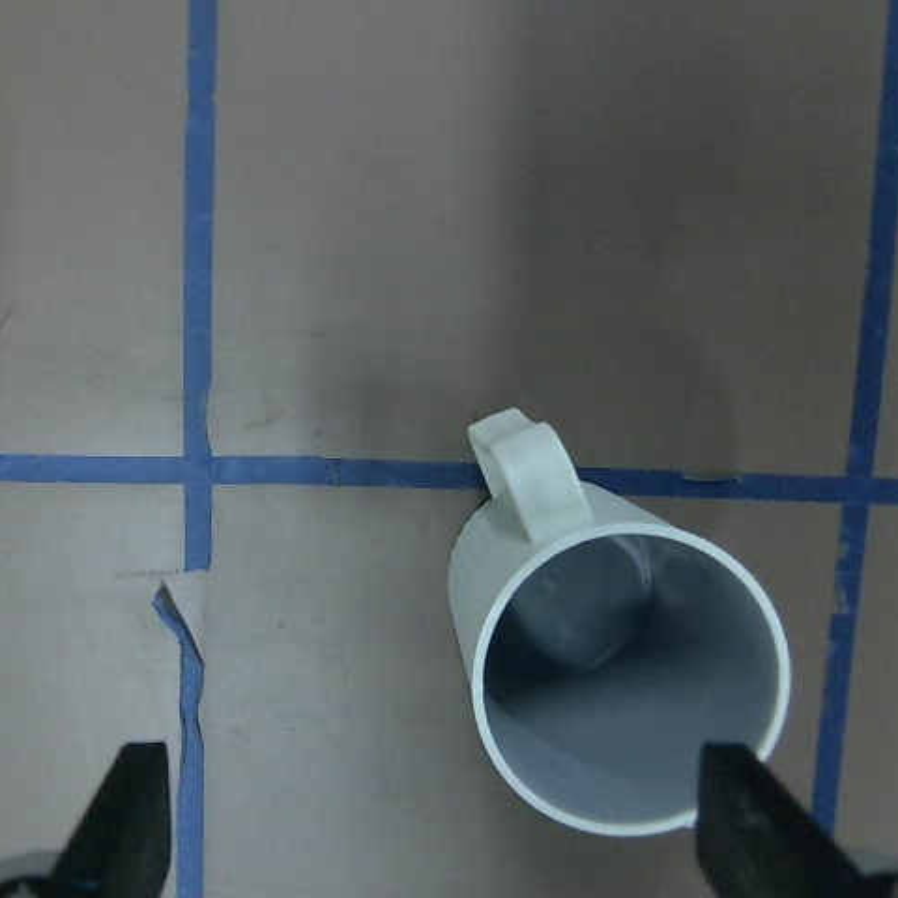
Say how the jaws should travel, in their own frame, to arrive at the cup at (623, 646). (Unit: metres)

You'd move 0.083 m right, 0.031 m down and 0.156 m forward.

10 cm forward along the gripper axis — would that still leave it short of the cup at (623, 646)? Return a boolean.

True

